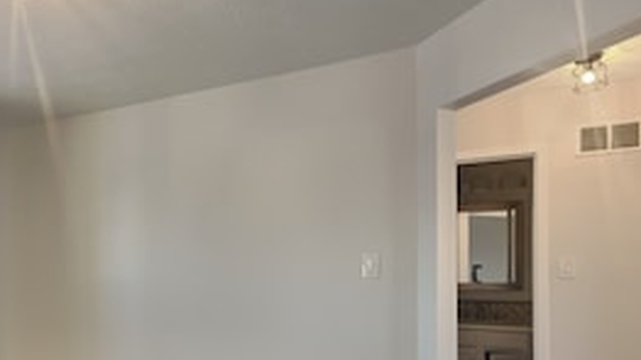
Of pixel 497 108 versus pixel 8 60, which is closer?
pixel 8 60

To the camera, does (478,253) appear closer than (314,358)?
No

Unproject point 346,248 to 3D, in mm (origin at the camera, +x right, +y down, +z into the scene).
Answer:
(116, 421, 3231)

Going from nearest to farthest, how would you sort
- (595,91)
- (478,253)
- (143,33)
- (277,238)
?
(143,33), (277,238), (595,91), (478,253)

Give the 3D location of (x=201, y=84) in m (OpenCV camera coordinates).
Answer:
(-0.80, -0.58, 3.58)

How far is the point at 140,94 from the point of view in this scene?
3.69 metres

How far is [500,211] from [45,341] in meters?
4.07

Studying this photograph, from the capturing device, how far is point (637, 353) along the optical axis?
3.81 metres

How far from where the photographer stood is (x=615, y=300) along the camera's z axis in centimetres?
391

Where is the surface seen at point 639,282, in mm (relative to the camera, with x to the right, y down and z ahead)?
(1980, 713, 3888)

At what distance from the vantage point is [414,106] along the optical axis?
3208mm

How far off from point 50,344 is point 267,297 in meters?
1.96

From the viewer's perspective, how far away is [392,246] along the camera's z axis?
313cm

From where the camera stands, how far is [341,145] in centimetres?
333

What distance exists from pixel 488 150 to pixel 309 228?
5.08 feet

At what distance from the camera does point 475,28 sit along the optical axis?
2.80 metres

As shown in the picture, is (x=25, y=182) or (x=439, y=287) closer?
(x=439, y=287)

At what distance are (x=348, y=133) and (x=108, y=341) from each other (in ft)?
7.40

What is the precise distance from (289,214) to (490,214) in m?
2.53

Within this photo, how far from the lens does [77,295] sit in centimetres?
388

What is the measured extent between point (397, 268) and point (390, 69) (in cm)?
109

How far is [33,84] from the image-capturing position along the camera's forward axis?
11.1ft

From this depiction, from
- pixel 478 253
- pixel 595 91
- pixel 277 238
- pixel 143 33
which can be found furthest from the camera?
pixel 478 253
